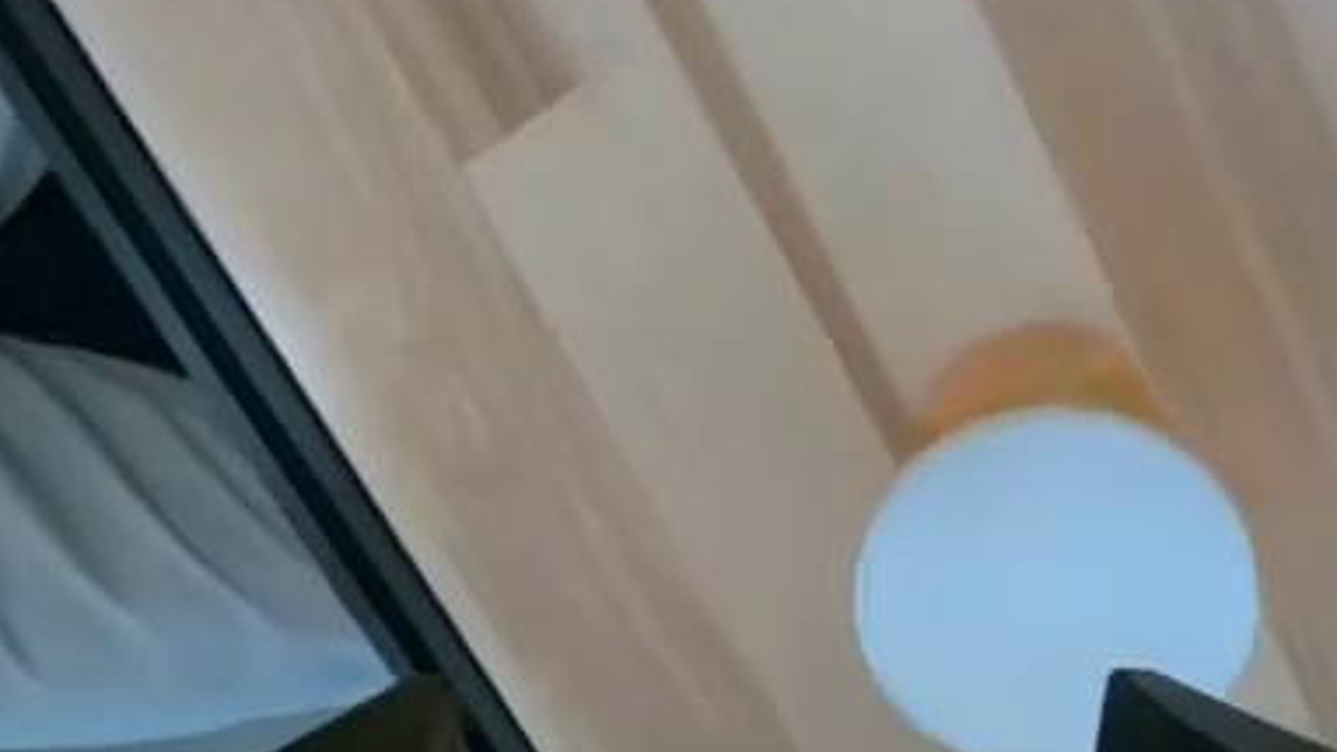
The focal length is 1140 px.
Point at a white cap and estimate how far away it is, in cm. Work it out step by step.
Pixel: (1104, 641)
Opposite edges: (879, 686), (1218, 489)
Size in the image = √((1218 - 879)² + (686 - 489)²) = 392 px
Physical size ≈ 4.4 cm
Distance from the camera = focal length · physical size / size in the image = 1140 · 4.4 / 392 = 12.8 cm
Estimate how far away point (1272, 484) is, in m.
0.181
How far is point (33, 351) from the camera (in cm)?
60.4
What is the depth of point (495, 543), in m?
0.226
